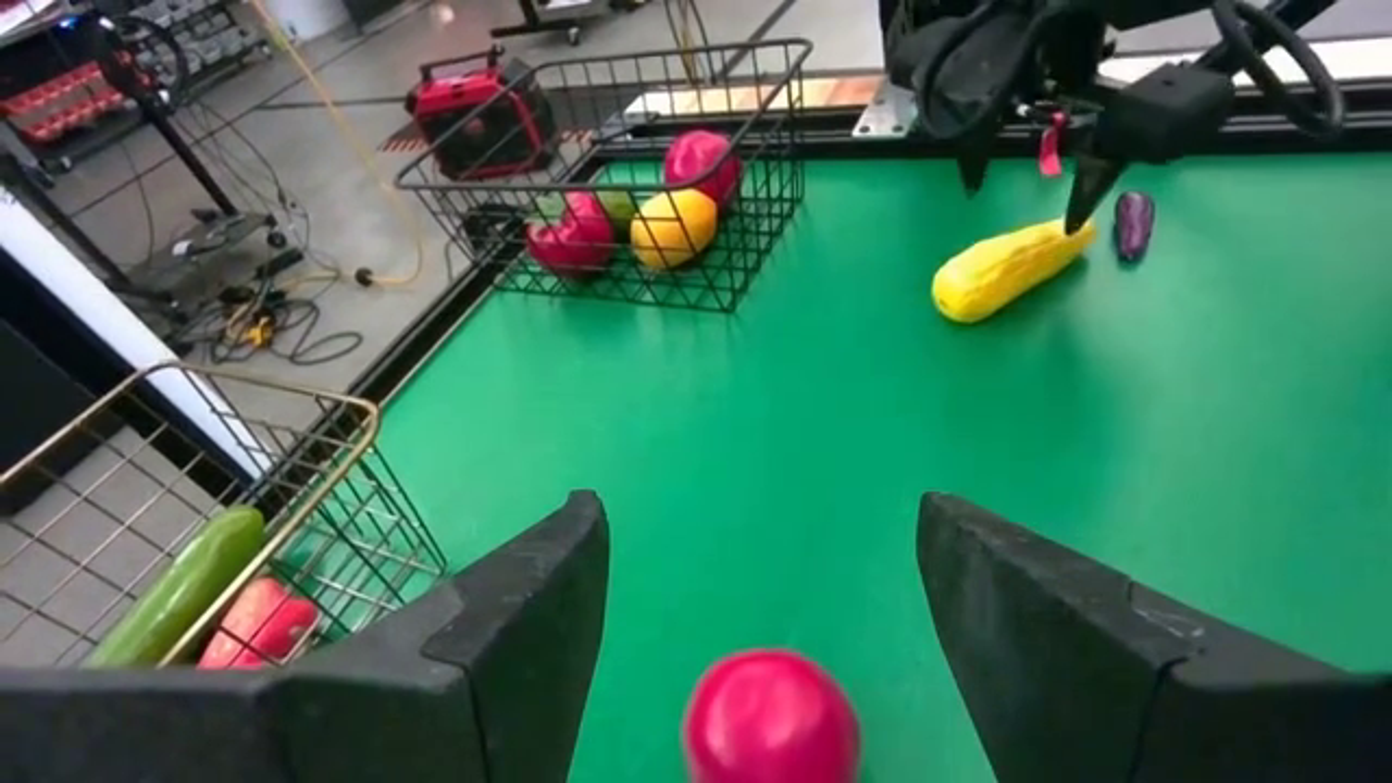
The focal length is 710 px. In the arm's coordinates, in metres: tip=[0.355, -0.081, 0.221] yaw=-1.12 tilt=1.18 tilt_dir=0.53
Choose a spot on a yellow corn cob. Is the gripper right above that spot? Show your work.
Yellow corn cob: at (1008, 266)
Going straight down, the gripper lands: below the picture
Error right in the picture: about 0.146 m
Error up in the picture: about 0.305 m
Picture right, in the arm's axes = (cos(yaw), sin(yaw)) = (cos(-1.12), sin(-1.12)) = (0.436, -0.900)
Picture up, in the arm's axes = (-sin(yaw), cos(yaw)) = (0.900, 0.436)
Move = error right * picture right + error up * picture up = 0.146 * (0.436, -0.900) + 0.305 * (0.900, 0.436) = (0.338, 0.002) m
New position = tip + move = (0.355, -0.081) + (0.338, 0.002) = (0.693, -0.079) m
Distance to move = sqrt(0.338^2 + 0.002^2) = 0.338 m
Lined up (within 0.02 m)? 0.338 >= 0.02, so no
